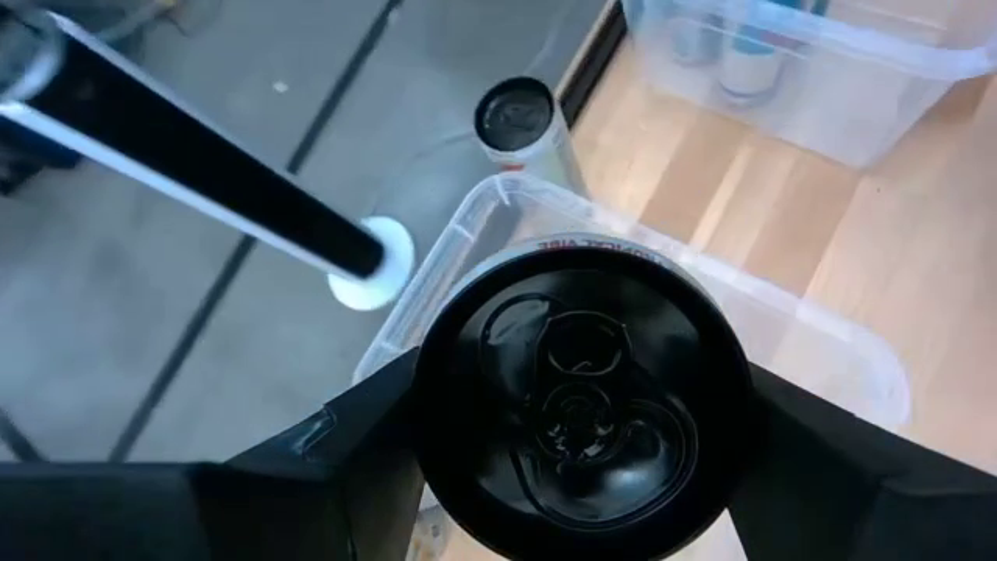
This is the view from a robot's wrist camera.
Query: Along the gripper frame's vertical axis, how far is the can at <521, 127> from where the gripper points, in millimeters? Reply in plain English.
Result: In the gripper's frame, the vertical correction needed to align with the can at <521, 127> is 41 mm up.
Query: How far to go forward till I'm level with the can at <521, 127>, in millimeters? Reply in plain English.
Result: Depth-wise, along the approach, the can at <521, 127> lies in front of the fingers by 243 mm.
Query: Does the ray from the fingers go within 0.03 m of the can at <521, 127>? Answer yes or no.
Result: No.
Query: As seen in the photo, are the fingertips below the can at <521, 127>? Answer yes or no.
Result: Yes.
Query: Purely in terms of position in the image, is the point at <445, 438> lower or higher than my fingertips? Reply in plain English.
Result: The point at <445, 438> is lower in the image.
